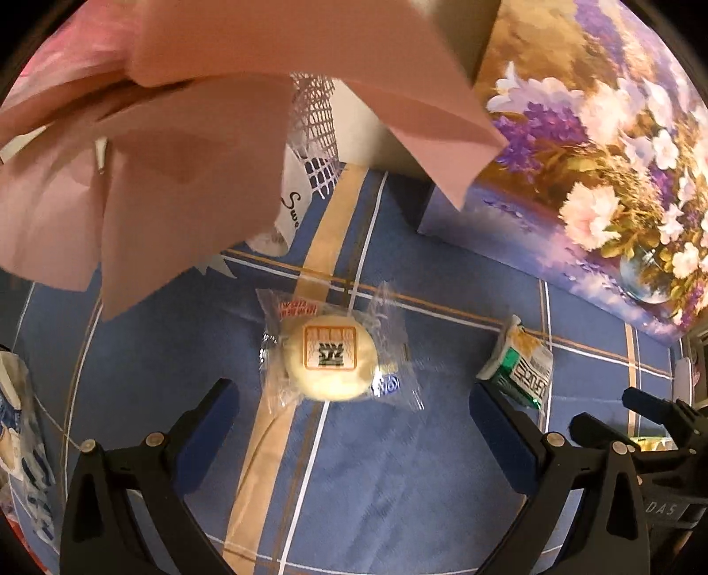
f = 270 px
(1) In this picture, how far from the camera is the spot at pixel <405, 352> in meters?
Solution: 0.164 metres
(2) In this picture, how far from the camera is the spot at pixel <540, 136> in meters?
Solution: 0.136 metres
(3) In this picture, how far from the camera is the spot at pixel <393, 215> in meters?
Solution: 0.253 metres
(4) In this picture, how far from the camera is the spot at pixel <413, 340> in meters?
Solution: 0.205 metres
(5) In this picture, how far from the camera is the spot at pixel <459, 461> in meters?
Solution: 0.170 metres
